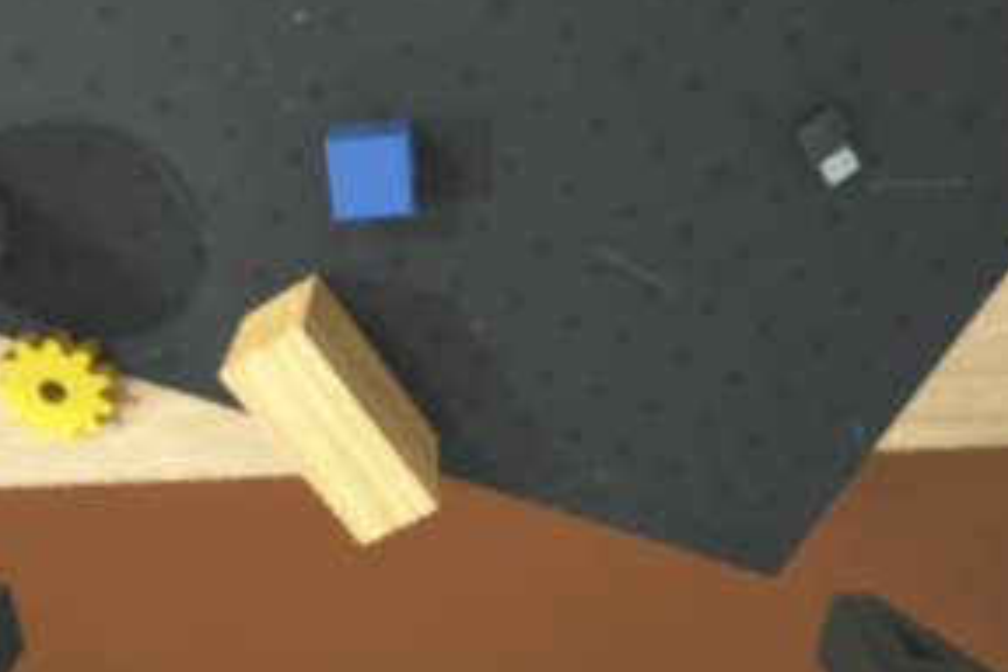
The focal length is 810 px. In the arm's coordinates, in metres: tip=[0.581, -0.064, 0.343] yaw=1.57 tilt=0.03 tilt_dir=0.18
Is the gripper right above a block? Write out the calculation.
Block: at (372, 169)
Going straight down, the gripper lands at: (419, 156)
Offset right in the image: about -0.017 m
Offset up in the image: about 0.002 m
Image right, in the arm's axes = (cos(yaw), sin(yaw)) = (cos(1.57), sin(1.57)) = (0.001, 1.000)
Image up, in the arm's axes = (-sin(yaw), cos(yaw)) = (-1.000, 0.001)
Move = offset right * image right + offset up * image up = -0.017 * (0.001, 1.000) + 0.002 * (-1.000, 0.001) = (-0.002, -0.017) m
Goal = tip + move = (0.581, -0.064) + (-0.002, -0.017) = (0.579, -0.081) m
Length of the move = sqrt((-0.002)^2 + (-0.017)^2) = 0.017 m
Lined up (within 0.02 m)? 0.017 < 0.02, so yes
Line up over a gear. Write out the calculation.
Gear: at (71, 372)
Going straight down, the gripper lands at: (419, 156)
Offset right in the image: about -0.156 m
Offset up in the image: about -0.097 m
Image right, in the arm's axes = (cos(yaw), sin(yaw)) = (cos(1.57), sin(1.57)) = (0.001, 1.000)
Image up, in the arm's axes = (-sin(yaw), cos(yaw)) = (-1.000, 0.001)
Move = offset right * image right + offset up * image up = -0.156 * (0.001, 1.000) + (-0.097) * (-1.000, 0.001) = (0.097, -0.156) m
Goal = tip + move = (0.581, -0.064) + (0.097, -0.156) = (0.678, -0.220) m
Length of the move = sqrt(0.097^2 + (-0.156)^2) = 0.184 m
Lined up to begin with (within 0.02 m)? 0.184 >= 0.02, so no
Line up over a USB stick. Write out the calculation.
USB stick: at (824, 141)
Going straight down, the gripper lands at: (419, 156)
Offset right in the image: about 0.160 m
Offset up in the image: about 0.010 m
Image right, in the arm's axes = (cos(yaw), sin(yaw)) = (cos(1.57), sin(1.57)) = (0.001, 1.000)
Image up, in the arm's axes = (-sin(yaw), cos(yaw)) = (-1.000, 0.001)
Move = offset right * image right + offset up * image up = 0.160 * (0.001, 1.000) + 0.010 * (-1.000, 0.001) = (-0.010, 0.160) m
Goal = tip + move = (0.581, -0.064) + (-0.010, 0.160) = (0.571, 0.096) m
Length of the move = sqrt((-0.010)^2 + 0.160^2) = 0.160 m
Lined up to begin with (within 0.02 m)? 0.160 >= 0.02, so no
